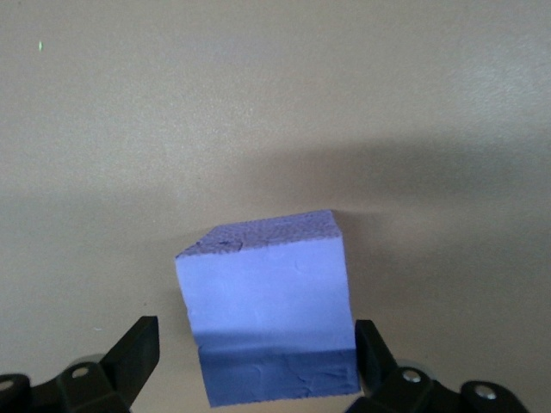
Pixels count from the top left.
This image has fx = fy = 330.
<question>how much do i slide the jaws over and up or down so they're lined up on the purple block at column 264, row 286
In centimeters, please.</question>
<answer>right: 0.6, up: 3.9</answer>
